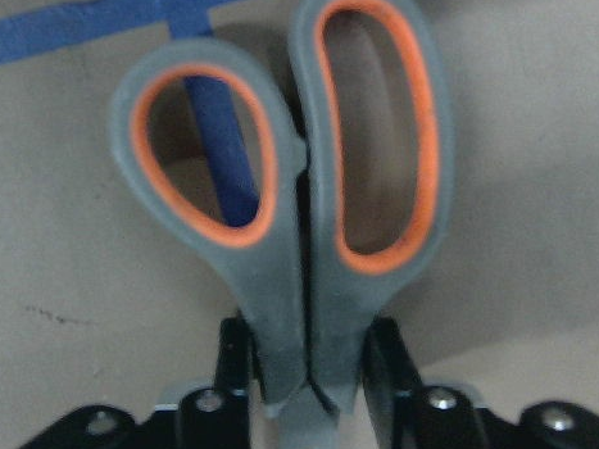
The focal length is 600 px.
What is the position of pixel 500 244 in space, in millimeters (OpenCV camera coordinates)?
(52, 5, 159)

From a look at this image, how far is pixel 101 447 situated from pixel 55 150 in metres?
0.075

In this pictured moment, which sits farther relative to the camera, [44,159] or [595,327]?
[595,327]

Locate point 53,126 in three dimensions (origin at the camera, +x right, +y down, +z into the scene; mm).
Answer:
(-60, -24, 142)

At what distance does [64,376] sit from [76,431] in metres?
0.059

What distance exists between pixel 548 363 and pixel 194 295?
97 millimetres

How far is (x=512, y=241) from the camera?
6.27 inches

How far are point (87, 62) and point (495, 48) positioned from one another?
99 millimetres

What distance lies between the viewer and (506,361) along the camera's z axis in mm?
166

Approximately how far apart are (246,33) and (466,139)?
0.060 m

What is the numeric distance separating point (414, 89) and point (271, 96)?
3.4 cm

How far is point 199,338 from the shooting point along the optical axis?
15.7 cm

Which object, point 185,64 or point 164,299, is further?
point 164,299

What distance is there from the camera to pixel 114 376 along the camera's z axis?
157 mm

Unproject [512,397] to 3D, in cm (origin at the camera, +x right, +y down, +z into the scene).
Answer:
(5.8, 4.7, 16.8)

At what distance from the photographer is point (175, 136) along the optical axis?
0.143 m

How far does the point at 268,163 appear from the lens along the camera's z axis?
13.6cm

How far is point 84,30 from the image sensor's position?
0.455 ft

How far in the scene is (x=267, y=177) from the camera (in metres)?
0.137

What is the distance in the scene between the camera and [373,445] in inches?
6.63

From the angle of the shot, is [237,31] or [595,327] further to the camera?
[595,327]
